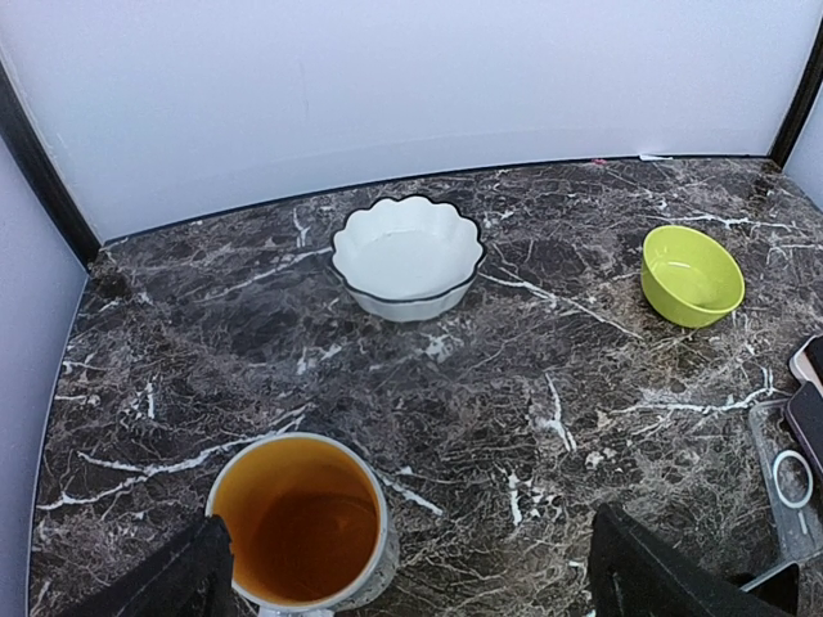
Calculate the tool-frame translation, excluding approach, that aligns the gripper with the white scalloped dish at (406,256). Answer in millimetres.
1 right, 40 down
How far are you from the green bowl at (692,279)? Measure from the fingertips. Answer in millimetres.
430
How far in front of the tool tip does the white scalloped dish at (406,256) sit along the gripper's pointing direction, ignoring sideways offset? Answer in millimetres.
354
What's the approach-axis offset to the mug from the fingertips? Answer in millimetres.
127
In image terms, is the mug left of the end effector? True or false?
true
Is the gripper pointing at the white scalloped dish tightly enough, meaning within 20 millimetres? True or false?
false
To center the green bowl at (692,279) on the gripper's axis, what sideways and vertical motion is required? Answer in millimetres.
298 right, 42 down
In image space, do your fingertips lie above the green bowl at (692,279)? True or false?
false
